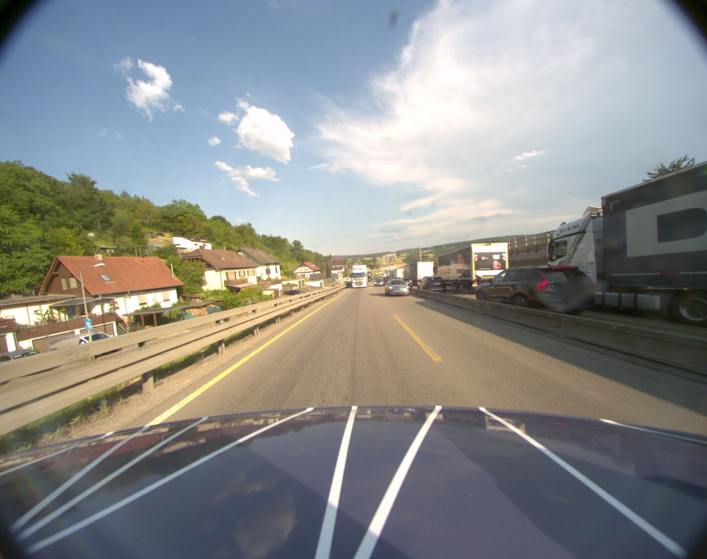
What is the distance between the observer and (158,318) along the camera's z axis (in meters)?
30.4

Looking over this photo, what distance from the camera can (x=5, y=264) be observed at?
26388mm

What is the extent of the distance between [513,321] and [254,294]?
45.5m

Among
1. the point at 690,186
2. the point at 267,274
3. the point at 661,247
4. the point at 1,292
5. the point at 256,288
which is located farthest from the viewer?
the point at 267,274

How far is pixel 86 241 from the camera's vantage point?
35296mm

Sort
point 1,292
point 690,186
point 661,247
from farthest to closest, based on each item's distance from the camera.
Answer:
point 1,292 > point 661,247 > point 690,186

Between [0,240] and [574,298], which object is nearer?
[574,298]

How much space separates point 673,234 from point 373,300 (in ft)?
46.1

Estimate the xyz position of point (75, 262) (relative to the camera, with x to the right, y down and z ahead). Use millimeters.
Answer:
(-31209, -2198, 27713)

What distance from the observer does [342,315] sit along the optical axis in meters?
11.6

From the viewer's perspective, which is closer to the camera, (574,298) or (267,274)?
(574,298)

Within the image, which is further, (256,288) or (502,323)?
(256,288)

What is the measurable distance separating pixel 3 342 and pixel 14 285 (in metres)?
12.5

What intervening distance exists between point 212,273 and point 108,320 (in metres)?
18.3

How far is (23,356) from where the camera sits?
17.6m

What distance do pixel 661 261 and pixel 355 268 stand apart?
123 ft

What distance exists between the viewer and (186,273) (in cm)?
3968

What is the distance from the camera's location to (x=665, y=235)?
6776 millimetres

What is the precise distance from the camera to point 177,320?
3243 cm

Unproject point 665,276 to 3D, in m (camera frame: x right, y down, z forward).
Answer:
(8.53, -0.15, 6.82)

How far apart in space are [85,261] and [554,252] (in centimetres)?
4360

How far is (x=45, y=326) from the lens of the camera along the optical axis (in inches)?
849

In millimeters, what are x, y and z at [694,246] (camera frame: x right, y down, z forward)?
(8498, -901, 6208)
